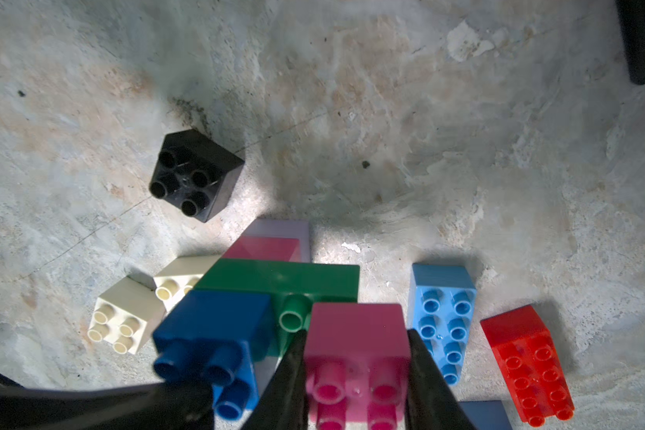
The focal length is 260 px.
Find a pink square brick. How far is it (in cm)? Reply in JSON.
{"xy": [356, 351], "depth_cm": 7.3}
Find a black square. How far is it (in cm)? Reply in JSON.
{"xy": [195, 173], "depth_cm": 12.0}
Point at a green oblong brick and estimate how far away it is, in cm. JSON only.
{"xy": [280, 277], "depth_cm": 10.3}
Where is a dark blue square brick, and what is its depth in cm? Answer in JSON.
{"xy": [215, 326], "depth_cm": 8.3}
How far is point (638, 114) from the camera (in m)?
0.123
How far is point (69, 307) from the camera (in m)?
0.184
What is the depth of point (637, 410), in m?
0.181
